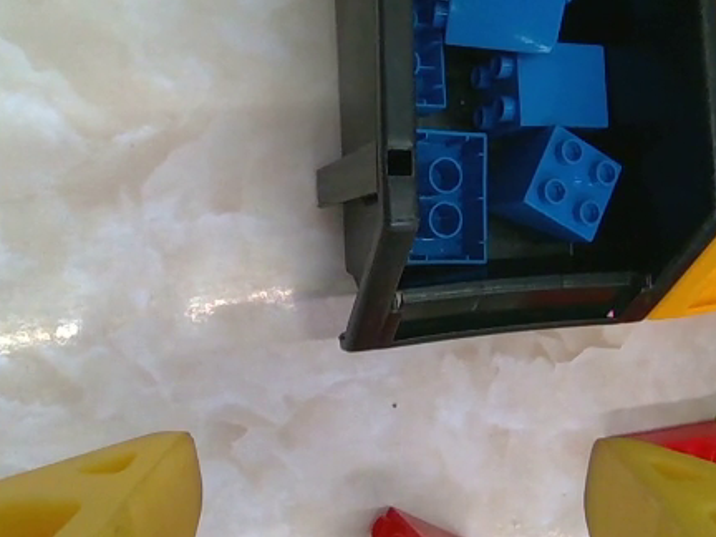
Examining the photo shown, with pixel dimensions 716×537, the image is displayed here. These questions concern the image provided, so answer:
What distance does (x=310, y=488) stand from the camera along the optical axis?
0.803 ft

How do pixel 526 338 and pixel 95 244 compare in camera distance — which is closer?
pixel 95 244

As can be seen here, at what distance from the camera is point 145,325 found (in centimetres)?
22.7

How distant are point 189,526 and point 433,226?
148 millimetres

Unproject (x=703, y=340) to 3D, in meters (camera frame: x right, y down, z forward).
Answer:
(0.162, 0.034, 0.298)

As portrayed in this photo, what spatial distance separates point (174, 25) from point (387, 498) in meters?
0.191

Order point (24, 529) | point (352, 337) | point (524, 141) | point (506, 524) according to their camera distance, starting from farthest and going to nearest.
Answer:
point (506, 524), point (524, 141), point (352, 337), point (24, 529)

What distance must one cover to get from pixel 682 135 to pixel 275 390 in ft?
0.548

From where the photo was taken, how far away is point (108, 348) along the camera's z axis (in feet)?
0.734

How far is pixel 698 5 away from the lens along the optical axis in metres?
0.201

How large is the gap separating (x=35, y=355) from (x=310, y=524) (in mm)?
113

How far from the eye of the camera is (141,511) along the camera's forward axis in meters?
0.077

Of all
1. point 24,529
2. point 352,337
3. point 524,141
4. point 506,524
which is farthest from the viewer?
point 506,524

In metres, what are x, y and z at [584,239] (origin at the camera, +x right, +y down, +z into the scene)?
(0.082, -0.011, 0.233)

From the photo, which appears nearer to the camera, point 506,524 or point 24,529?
point 24,529

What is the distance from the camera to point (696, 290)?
0.778 feet

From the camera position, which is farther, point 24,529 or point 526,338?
point 526,338

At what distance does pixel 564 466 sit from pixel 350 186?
0.162 m

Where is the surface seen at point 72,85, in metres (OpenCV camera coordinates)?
(-0.096, -0.062, 0.219)

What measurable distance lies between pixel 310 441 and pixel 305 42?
14.8 centimetres

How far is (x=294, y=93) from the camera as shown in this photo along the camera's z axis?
241mm

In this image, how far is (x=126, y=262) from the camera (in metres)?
0.225

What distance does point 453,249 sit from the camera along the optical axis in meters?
0.233
